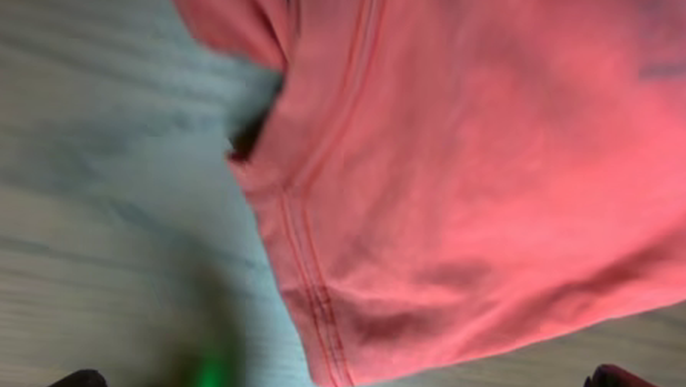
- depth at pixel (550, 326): 22.6 cm
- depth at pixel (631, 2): 15.5 cm
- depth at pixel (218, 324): 22.2 cm
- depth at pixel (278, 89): 16.6 cm
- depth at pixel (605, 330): 24.1 cm
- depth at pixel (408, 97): 16.8 cm
